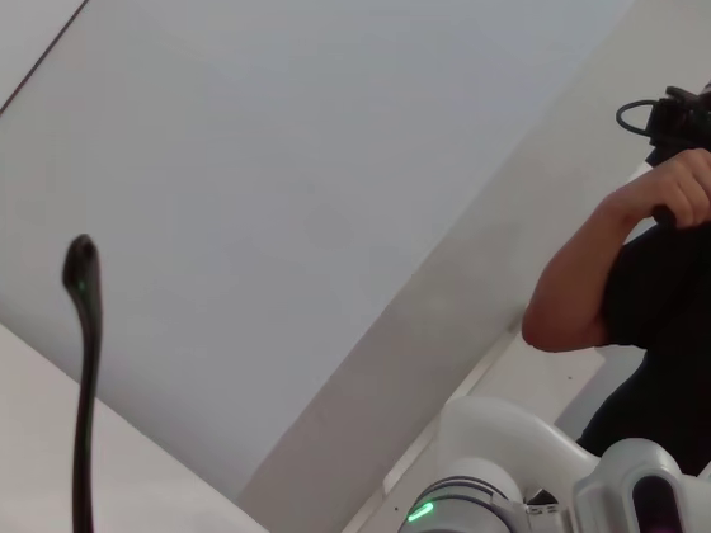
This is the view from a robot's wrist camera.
Need depth of the point at (377, 133) from the camera.
Answer: 684 mm
What distance is the point at (498, 207) from the camera at?
Answer: 1402 mm
In this picture, how far from the camera is the point at (192, 173)?
Answer: 677 mm
